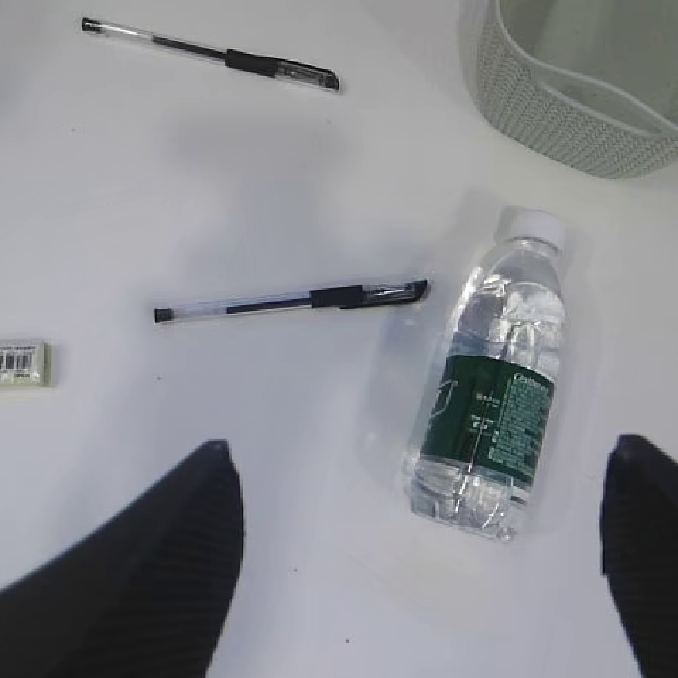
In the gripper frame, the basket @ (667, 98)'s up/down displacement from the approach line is 0.9 cm up.
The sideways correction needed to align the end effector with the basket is 17.6 cm to the right.
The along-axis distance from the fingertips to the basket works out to 38.6 cm.
